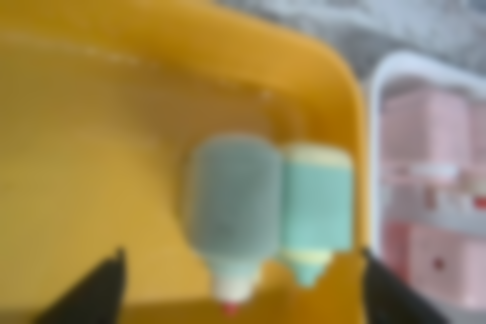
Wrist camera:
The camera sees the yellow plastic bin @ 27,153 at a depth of 0.171 m.
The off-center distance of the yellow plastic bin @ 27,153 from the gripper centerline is 0.144 m to the left.
